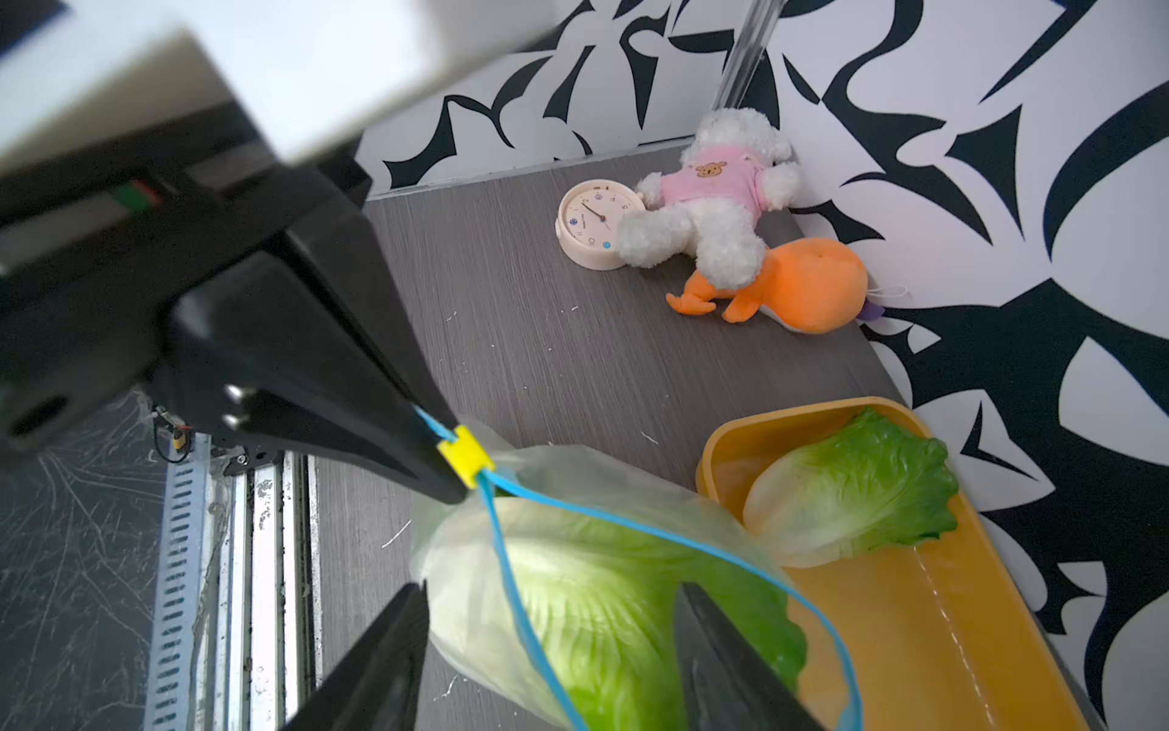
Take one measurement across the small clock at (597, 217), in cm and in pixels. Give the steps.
Physical size ≈ 13.2 cm
Edge pixels: (579, 264), (612, 181)
Size in the image = √((612 − 579)² + (264 − 181)²) = 89 px
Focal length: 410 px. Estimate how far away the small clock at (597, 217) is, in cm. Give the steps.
Distance = focal length × physical size ÷ size in the image = 410 × 13.2 ÷ 89 = 60.8 cm
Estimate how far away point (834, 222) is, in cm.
56.9
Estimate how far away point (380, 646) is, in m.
0.07
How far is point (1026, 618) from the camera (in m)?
0.35
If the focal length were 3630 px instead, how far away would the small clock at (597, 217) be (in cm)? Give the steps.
Distance = focal length × physical size ÷ size in the image = 3630 × 13.2 ÷ 89 = 538.4 cm
